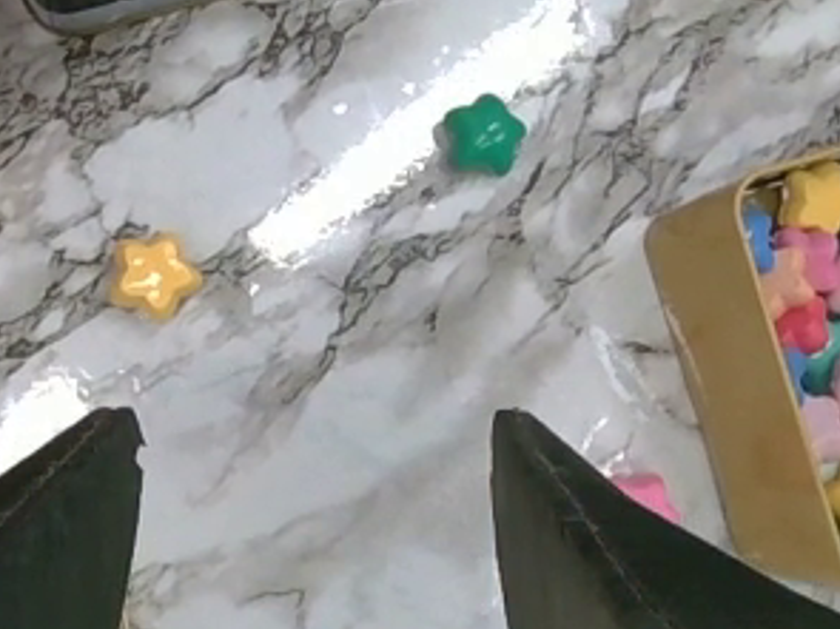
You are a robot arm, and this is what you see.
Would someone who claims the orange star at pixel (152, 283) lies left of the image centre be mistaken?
No.
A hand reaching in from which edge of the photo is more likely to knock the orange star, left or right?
Left.
